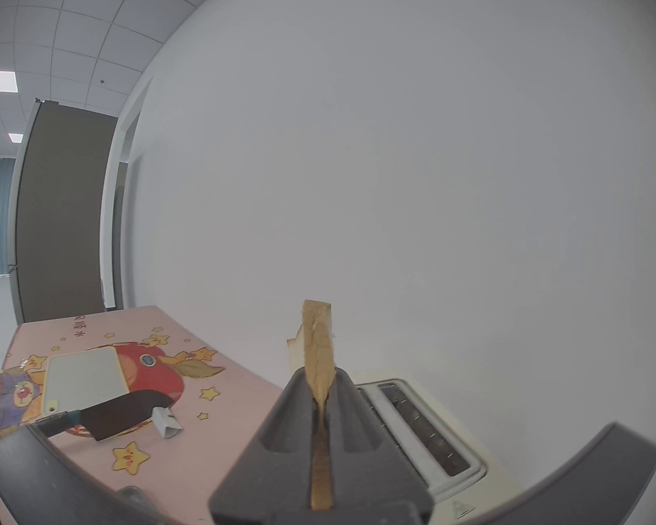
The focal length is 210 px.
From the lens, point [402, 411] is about 16.0 cm away.
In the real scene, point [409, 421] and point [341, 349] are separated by 18.9 cm, point to point.
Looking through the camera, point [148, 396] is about 25.7 cm away.
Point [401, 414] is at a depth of 15.4 cm.
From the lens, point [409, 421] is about 14.6 cm away.
